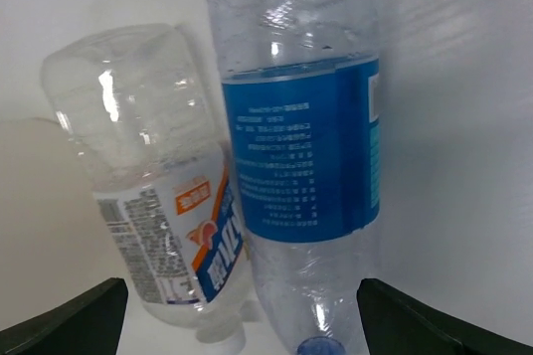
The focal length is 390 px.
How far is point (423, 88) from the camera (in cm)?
16.8
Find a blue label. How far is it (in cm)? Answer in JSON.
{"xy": [304, 129], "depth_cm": 13.6}
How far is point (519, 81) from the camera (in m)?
0.151
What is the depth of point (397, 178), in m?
0.190
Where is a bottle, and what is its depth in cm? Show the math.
Location: (308, 231)
Opposite edges: (241, 193), (378, 191)
Apparent span = √((378 - 241)² + (193 - 191)²) = 137 px
True span ≈ 5.6 cm
Distance = focal length × true span / apparent span = 390 × 5.6 / 137 = 15.9 cm
